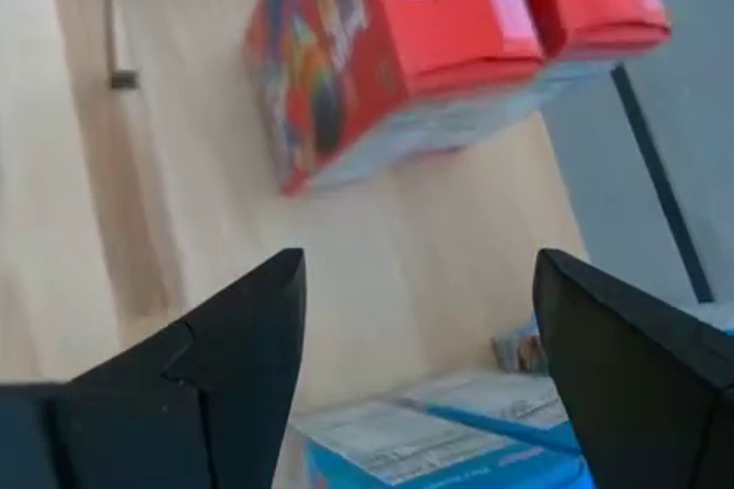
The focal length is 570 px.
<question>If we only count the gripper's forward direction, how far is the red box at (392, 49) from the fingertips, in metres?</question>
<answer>0.041m</answer>
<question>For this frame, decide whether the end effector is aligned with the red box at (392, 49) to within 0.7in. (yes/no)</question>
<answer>No</answer>
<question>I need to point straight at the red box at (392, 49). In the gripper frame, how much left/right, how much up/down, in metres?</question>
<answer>Left by 0.005m, up by 0.037m</answer>
